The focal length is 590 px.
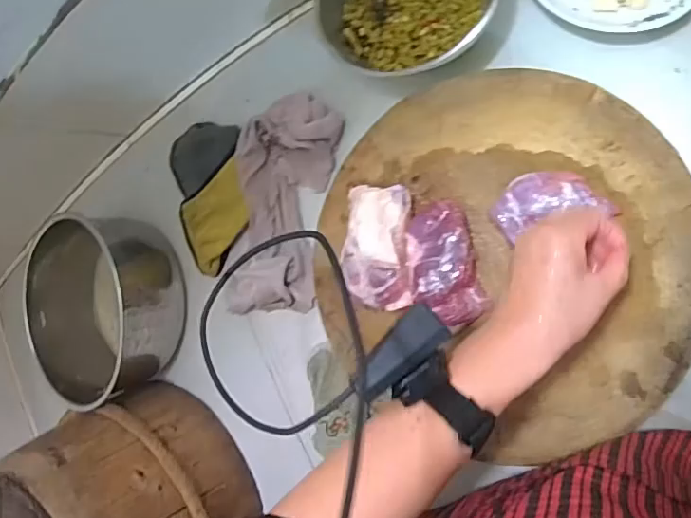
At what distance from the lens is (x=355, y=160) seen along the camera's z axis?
1.869 ft

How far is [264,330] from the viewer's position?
27.63 inches

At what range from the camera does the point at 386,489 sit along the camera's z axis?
335mm

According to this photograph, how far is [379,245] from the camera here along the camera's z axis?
516 millimetres

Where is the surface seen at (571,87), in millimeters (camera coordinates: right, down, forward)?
(185, -156, 471)

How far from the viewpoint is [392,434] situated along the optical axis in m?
0.349

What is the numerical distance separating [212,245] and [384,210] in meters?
0.265

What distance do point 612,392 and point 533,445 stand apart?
9.0cm

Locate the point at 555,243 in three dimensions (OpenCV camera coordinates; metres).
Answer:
(0.138, -0.012, 0.371)

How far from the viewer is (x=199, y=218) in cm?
69.1

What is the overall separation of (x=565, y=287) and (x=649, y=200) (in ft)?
0.484

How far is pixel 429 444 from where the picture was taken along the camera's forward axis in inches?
13.55

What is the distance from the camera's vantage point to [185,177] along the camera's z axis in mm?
719

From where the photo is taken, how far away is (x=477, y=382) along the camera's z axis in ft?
1.172

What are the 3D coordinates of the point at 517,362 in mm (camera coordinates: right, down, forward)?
(110, 66, 358)
